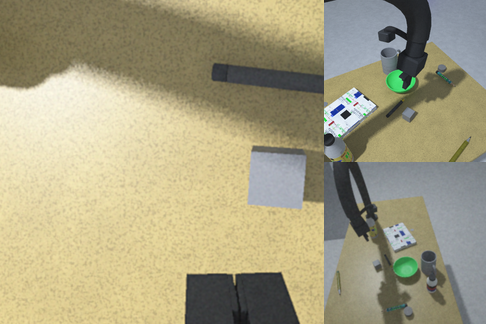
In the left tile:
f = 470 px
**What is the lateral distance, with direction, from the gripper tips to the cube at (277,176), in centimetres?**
Should be 4.1 centimetres to the right.

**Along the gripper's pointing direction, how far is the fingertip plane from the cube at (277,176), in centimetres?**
The cube at (277,176) is 16.1 centimetres ahead.

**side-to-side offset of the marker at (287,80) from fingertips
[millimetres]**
Looks like 50 millimetres to the right.

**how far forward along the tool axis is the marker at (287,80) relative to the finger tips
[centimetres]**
That'd be 18.9 centimetres.

